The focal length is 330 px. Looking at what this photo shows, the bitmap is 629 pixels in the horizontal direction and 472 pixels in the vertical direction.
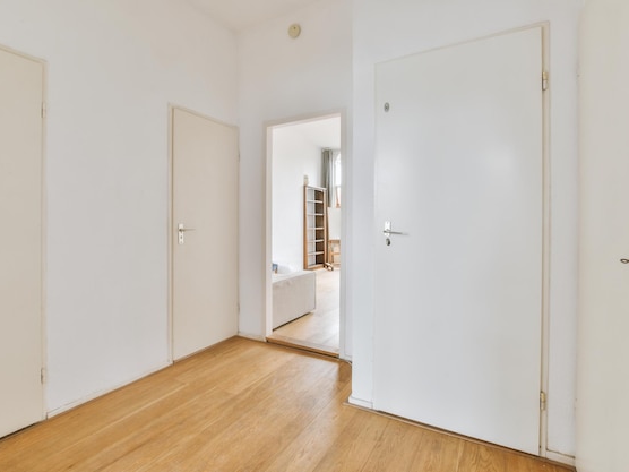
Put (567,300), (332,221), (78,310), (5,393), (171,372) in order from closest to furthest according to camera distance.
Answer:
(567,300) < (5,393) < (78,310) < (171,372) < (332,221)

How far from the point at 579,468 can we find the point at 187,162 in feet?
10.3

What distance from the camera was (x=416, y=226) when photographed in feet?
6.14

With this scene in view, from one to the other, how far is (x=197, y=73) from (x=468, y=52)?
2.27m

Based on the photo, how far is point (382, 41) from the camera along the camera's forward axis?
6.52 feet

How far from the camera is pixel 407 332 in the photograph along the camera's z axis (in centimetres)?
190

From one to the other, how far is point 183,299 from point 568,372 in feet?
8.75

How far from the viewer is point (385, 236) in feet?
6.51

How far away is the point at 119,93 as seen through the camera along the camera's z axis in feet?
7.75

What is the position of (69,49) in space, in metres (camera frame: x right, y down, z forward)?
(-1.52, -1.16, 2.09)

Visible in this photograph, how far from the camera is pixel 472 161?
1708 mm

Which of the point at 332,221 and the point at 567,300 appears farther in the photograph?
the point at 332,221

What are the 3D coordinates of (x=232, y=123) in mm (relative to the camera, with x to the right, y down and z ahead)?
(-808, -1112, 3300)

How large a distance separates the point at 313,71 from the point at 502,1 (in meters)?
1.61

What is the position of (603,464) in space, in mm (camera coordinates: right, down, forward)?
(1017, 803, 1130)

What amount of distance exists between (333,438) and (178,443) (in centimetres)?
82

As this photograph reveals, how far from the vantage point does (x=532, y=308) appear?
5.21ft

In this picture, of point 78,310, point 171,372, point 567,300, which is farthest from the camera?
point 171,372

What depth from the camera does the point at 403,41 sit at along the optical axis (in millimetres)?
1919

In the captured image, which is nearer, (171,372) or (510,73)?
(510,73)

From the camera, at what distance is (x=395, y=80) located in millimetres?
1934

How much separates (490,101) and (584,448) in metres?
1.62
